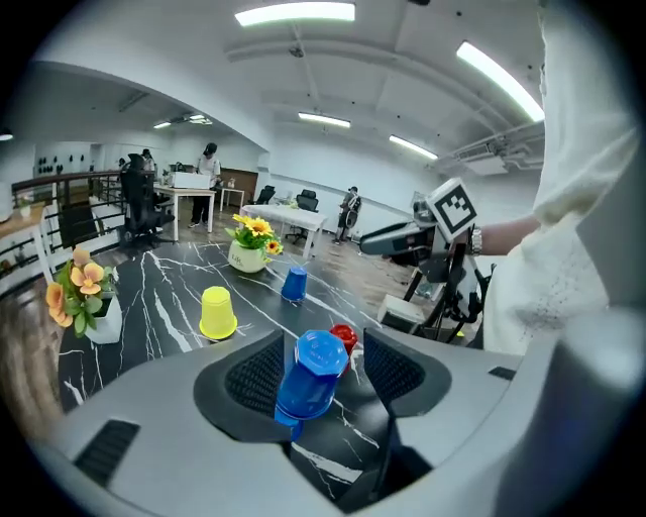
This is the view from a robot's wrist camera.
> Quick one: the spot at pixel (310, 135) or the spot at pixel (288, 290), which is farther out from the camera?
The spot at pixel (310, 135)
> How far is the spot at pixel (260, 121) from me, looking through this camera?
Approximately 3.22 meters
> Which is nearest the camera out of the spot at pixel (268, 176) and the spot at pixel (446, 226)?
The spot at pixel (446, 226)
> Depth check: is the spot at pixel (327, 363) in front of the spot at pixel (362, 222) from the camera's point of view? (Y/N)
Y
